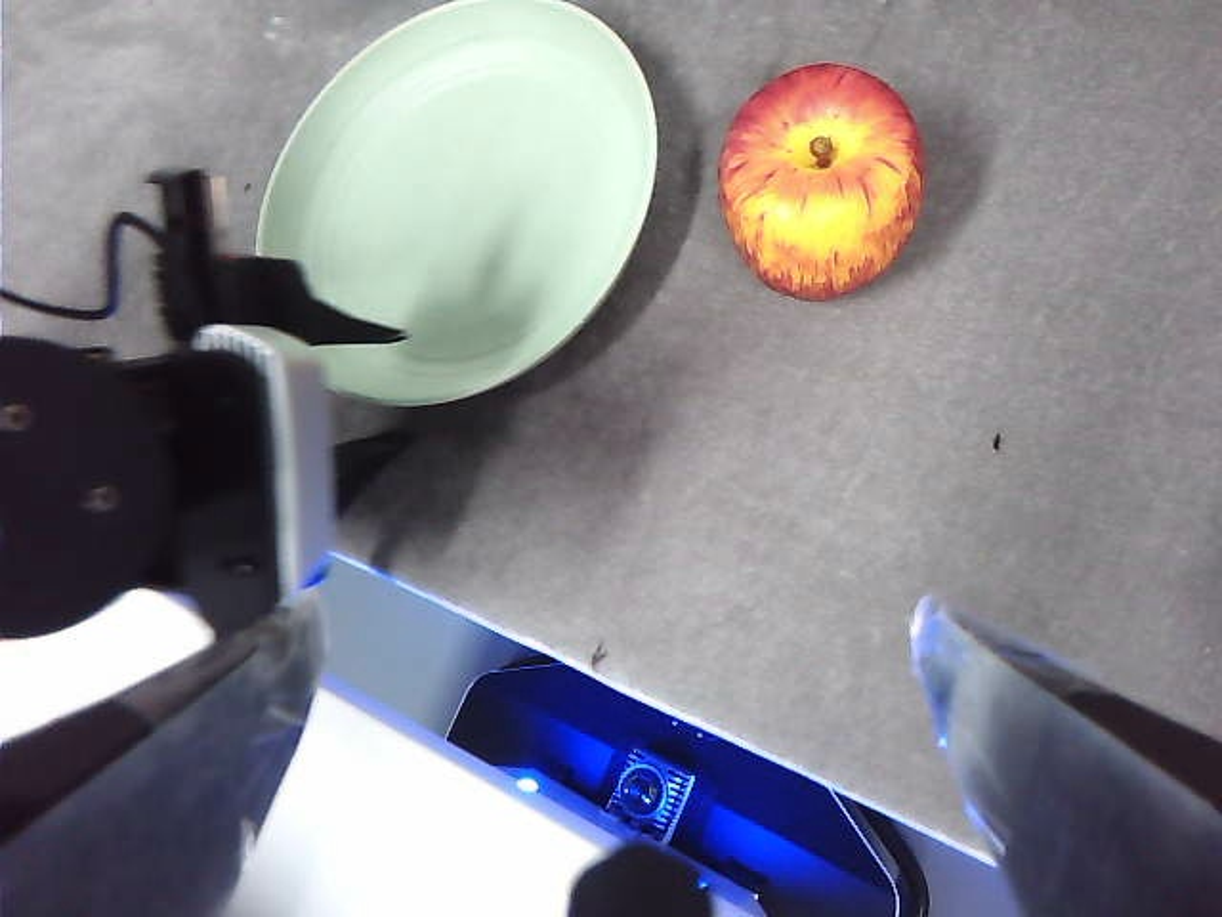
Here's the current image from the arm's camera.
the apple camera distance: 27.6 cm
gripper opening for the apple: 6.7 cm
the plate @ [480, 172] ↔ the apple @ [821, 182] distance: 19.7 cm
